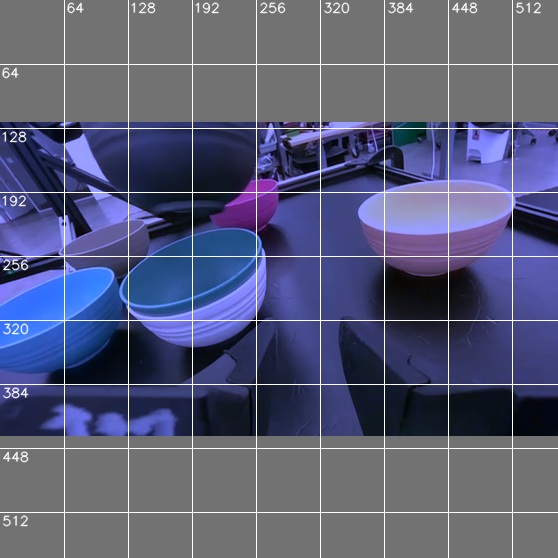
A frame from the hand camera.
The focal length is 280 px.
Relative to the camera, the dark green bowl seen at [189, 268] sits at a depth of thirty-six centimetres.
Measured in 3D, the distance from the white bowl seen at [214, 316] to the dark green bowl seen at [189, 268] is thirteen centimetres.
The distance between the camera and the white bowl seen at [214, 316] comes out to twenty-five centimetres.
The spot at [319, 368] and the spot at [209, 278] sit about nineteen centimetres from each other.
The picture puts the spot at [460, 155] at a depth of three hundred fifty-one centimetres.
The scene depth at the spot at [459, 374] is twenty-two centimetres.
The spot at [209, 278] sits thirty-six centimetres from the camera.
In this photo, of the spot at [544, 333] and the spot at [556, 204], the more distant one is the spot at [556, 204].
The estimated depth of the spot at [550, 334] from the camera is twenty-three centimetres.
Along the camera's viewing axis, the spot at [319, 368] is twenty-five centimetres out.
